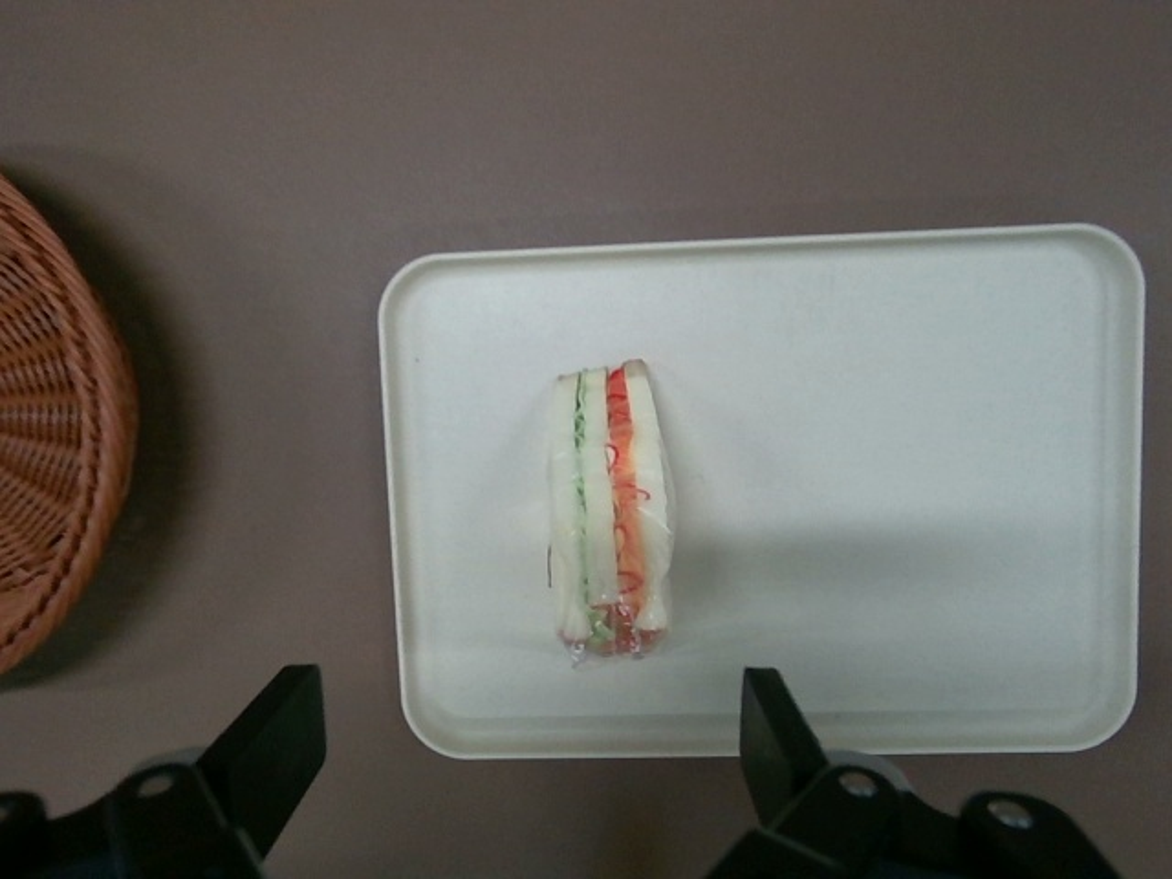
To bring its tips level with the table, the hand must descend 0.212 m.
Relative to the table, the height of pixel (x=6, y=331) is 0.017 m.
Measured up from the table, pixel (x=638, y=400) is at 0.025 m.
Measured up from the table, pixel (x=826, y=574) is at 0.000 m.
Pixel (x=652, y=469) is 0.054 m above the table.
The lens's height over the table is 0.371 m.
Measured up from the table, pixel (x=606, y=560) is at 0.088 m.
